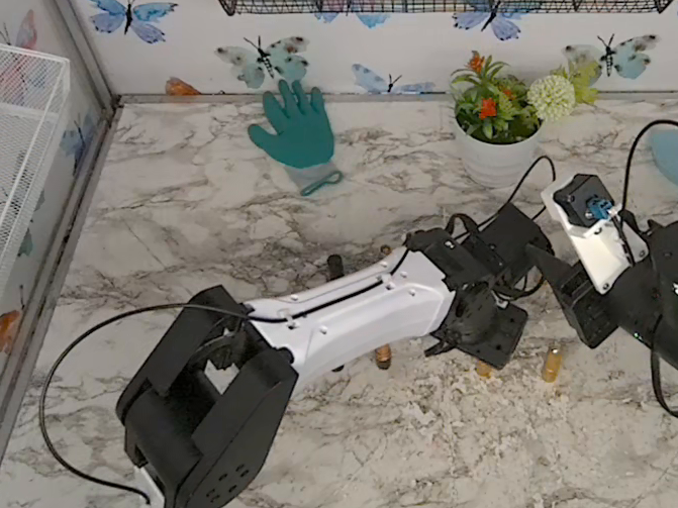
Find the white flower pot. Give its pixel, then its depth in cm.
(499, 165), 107.4 cm
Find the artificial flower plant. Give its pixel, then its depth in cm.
(491, 103), 100.0 cm
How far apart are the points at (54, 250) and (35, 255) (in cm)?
2.6
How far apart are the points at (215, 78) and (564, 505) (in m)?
0.83
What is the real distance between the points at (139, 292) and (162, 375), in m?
0.54
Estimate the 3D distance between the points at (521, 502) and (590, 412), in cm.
13.7
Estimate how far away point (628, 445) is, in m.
0.88
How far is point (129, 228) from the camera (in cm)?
107.7
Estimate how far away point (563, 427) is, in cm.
89.9
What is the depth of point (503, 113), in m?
1.00
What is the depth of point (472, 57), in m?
1.02
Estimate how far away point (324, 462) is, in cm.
87.4
